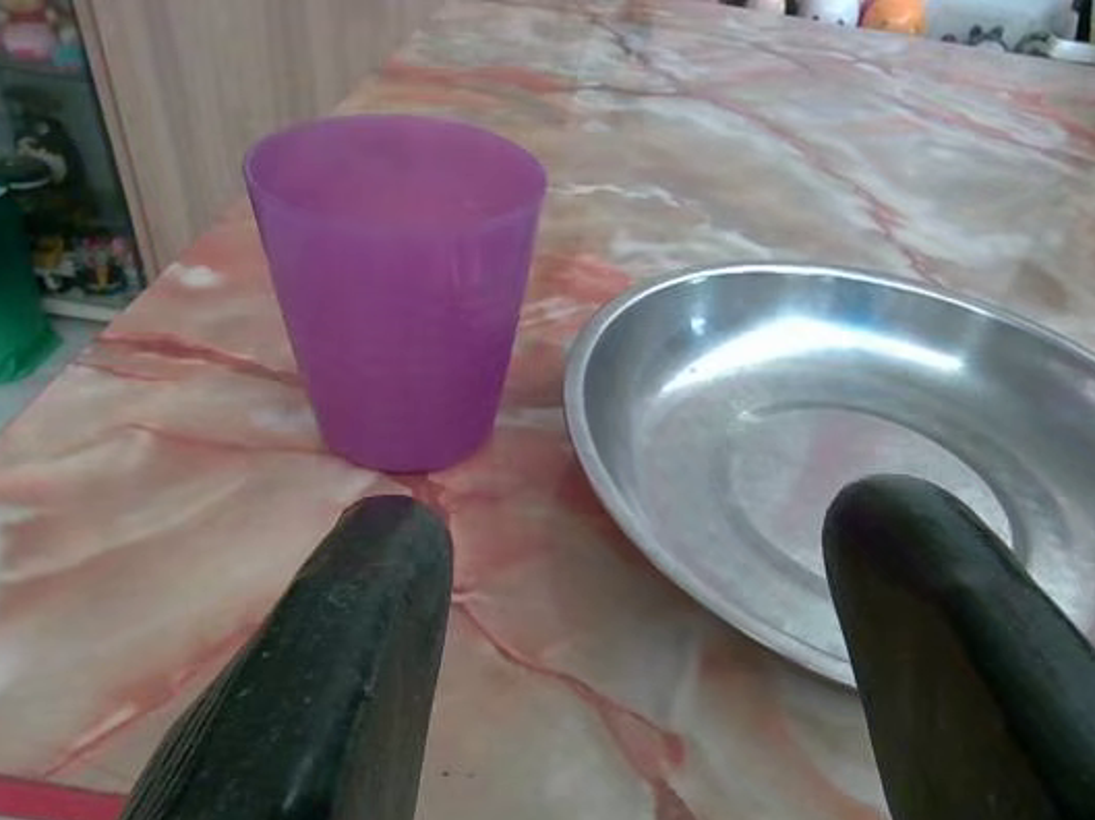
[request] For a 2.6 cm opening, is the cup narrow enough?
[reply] no
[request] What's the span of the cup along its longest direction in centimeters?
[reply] ~10.0 cm
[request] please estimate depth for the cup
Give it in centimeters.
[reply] ~19.7 cm
